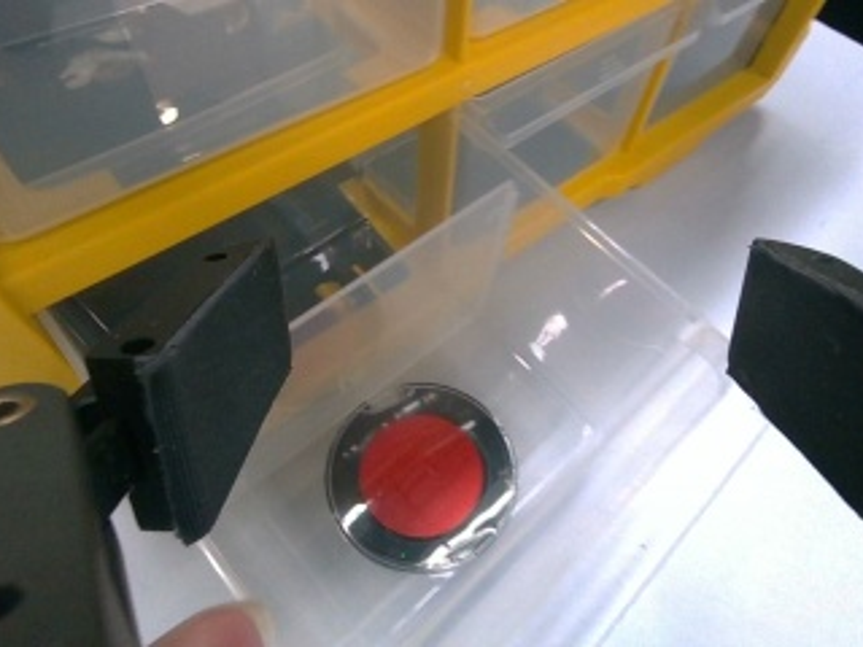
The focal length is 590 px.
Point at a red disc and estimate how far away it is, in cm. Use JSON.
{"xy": [422, 462], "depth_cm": 19.8}
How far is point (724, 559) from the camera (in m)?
0.218
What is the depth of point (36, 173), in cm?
11.2
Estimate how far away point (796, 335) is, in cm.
8.8
